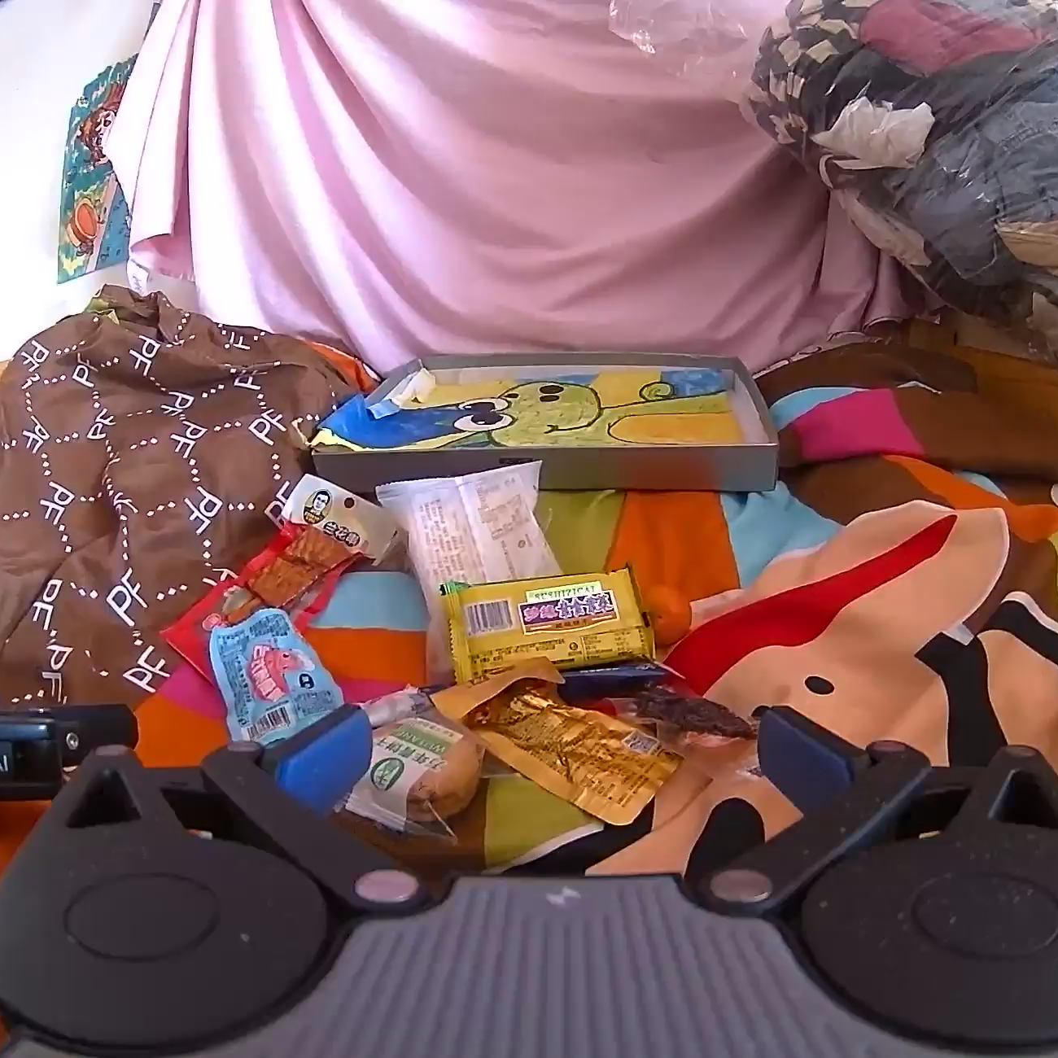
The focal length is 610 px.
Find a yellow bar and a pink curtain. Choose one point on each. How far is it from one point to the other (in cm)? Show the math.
Yellow bar: at (552, 623), depth ~ 31.6 cm
Pink curtain: at (478, 180), depth ~ 57.2 cm
Difference across the image ~ 47.0 cm
Depth difference = 57.2 - 31.6 = 25.6 cm
Distance = sqrt(difference across the image**2 + depth difference**2) = sqrt(47.0**2 + 25.6**2) = 53.5 cm
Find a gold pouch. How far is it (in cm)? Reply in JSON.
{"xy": [584, 749], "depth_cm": 24.4}
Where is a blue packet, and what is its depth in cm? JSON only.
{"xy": [273, 672], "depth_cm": 29.4}
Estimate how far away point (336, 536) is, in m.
0.389
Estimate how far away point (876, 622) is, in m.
0.262
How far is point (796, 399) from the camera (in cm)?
45.0
